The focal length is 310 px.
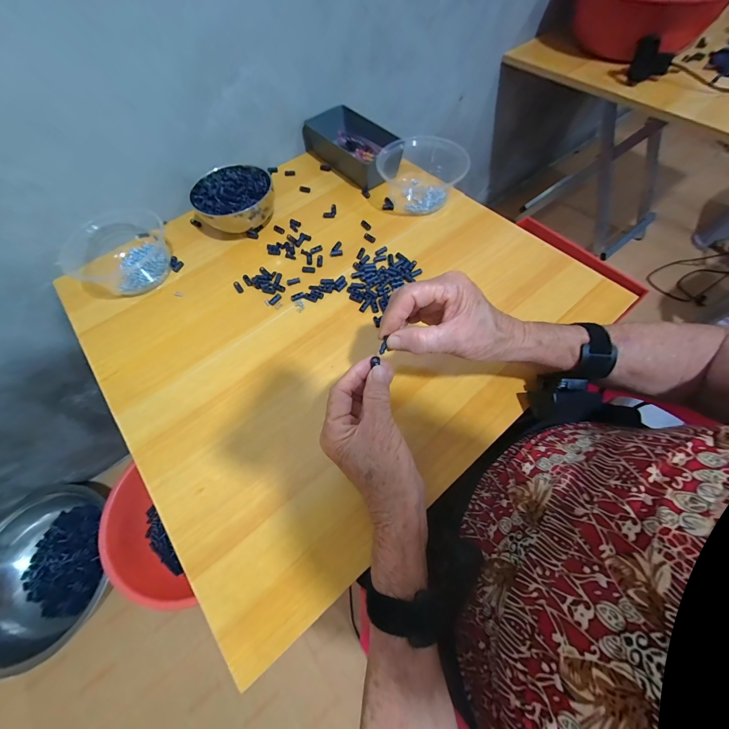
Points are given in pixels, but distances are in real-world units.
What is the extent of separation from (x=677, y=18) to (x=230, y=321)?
1012mm

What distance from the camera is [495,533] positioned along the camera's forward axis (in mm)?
280

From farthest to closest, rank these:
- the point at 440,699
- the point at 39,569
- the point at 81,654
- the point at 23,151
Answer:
the point at 81,654 → the point at 39,569 → the point at 23,151 → the point at 440,699

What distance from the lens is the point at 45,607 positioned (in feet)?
2.234

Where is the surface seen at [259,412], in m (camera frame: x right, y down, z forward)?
(-0.122, 0.056, 0.359)

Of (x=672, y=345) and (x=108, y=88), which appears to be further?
(x=108, y=88)

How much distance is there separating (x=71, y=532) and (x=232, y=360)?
0.800m

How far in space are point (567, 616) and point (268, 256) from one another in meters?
0.506

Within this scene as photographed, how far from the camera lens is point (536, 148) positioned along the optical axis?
46.53 inches

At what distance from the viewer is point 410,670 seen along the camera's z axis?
8.08 inches

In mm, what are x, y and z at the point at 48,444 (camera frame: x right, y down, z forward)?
(-698, 177, 680)

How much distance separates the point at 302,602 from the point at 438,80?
101.3 centimetres

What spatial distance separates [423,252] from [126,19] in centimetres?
44.7

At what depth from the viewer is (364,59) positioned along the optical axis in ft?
1.889

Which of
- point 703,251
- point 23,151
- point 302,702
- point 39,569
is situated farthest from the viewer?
point 703,251

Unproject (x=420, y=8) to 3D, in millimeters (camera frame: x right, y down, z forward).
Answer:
(109, -690, 596)

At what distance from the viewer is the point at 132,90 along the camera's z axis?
403mm

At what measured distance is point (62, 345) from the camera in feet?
1.778

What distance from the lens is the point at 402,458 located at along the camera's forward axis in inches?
9.29

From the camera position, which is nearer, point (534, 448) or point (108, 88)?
point (534, 448)

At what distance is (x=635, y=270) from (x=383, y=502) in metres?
1.294

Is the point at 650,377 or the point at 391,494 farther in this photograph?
the point at 650,377

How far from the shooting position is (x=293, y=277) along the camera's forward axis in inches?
17.64
